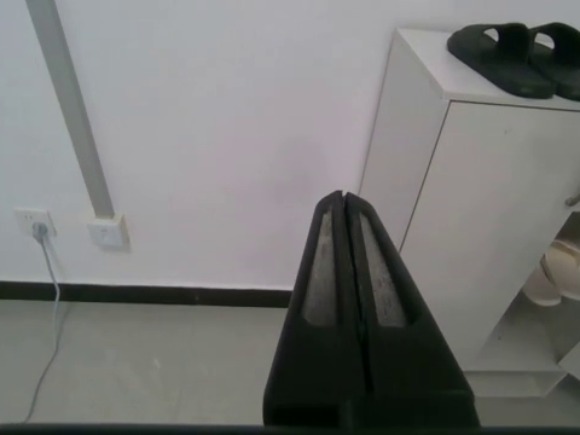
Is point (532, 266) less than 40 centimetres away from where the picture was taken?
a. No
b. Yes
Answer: a.
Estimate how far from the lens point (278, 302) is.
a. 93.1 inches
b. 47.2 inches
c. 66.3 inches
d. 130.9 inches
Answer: b.
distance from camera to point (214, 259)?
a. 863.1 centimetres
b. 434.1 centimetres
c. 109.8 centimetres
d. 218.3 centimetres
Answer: c.
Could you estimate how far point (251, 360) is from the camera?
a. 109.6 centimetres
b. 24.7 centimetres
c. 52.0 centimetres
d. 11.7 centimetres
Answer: a.
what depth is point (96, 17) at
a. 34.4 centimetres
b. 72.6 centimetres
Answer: b.
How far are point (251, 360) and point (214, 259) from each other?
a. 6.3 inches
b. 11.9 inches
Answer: b.
